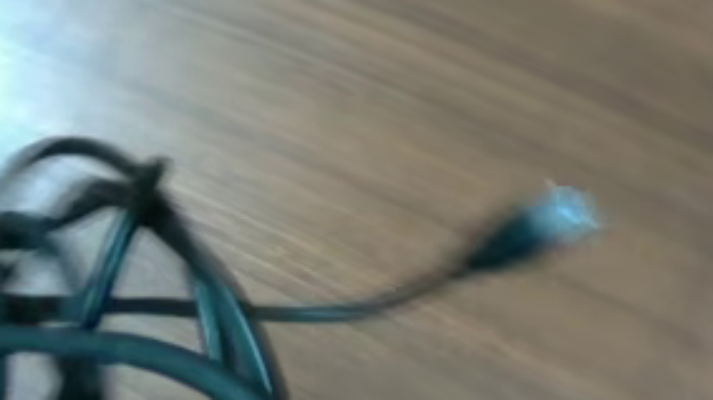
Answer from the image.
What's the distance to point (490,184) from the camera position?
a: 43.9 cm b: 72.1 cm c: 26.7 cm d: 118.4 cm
a

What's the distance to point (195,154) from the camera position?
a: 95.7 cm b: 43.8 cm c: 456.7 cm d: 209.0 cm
b

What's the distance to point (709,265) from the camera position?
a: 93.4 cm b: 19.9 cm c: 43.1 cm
c

